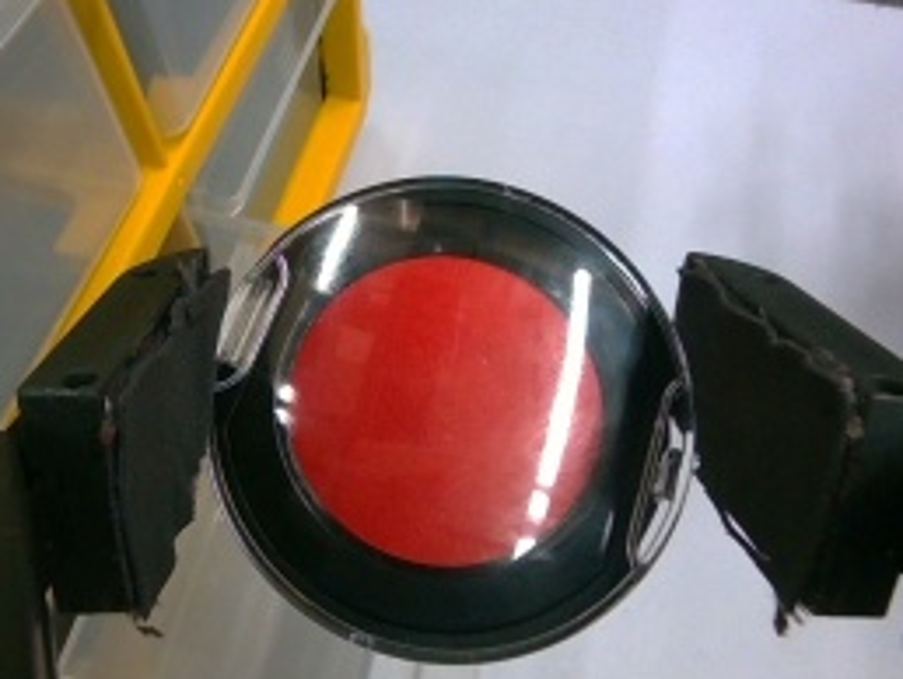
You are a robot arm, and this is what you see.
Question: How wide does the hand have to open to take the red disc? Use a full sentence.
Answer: The width across the red disc works out to 3.3 centimetres.

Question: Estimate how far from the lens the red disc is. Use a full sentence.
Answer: From the look of it, the red disc is 8.2 centimetres from the camera.

